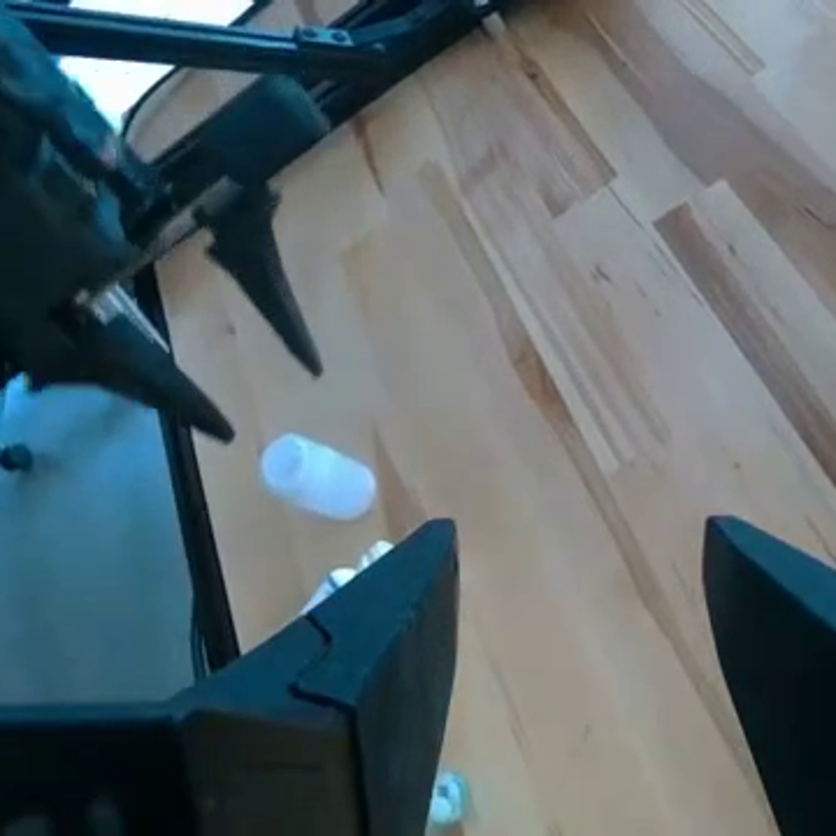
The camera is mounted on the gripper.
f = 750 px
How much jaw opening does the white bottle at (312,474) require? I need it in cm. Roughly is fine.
Around 3 centimetres across.
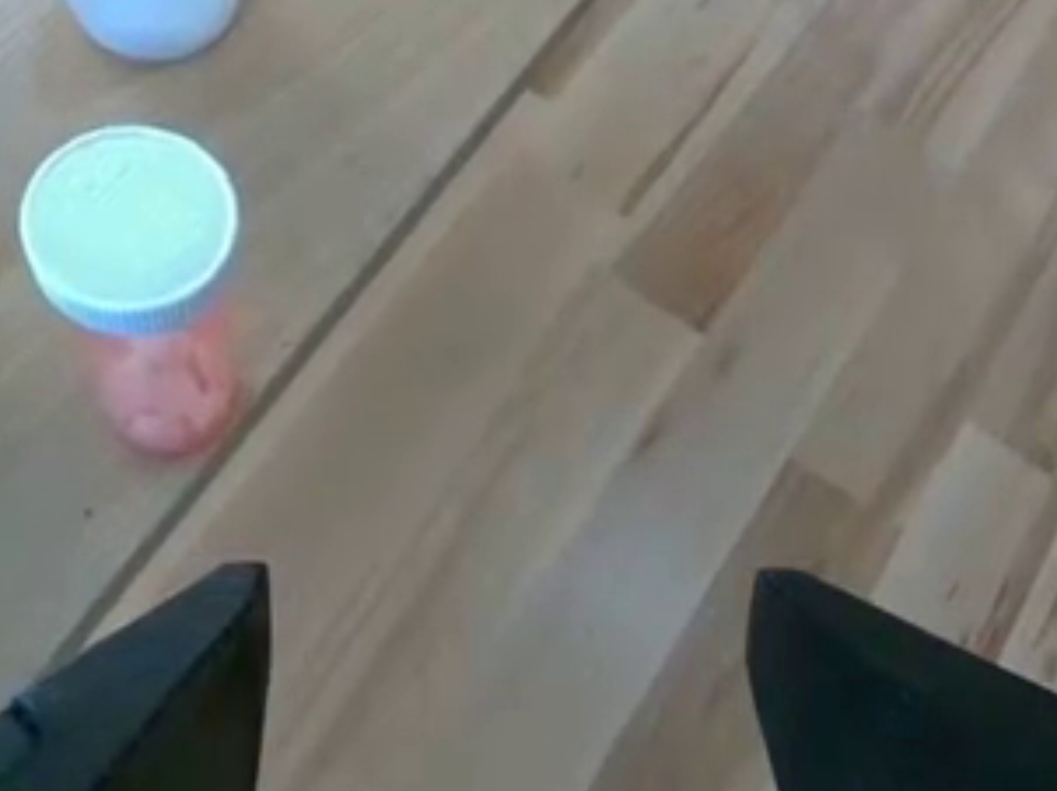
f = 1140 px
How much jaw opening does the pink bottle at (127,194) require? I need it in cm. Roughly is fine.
Around 2 centimetres across.
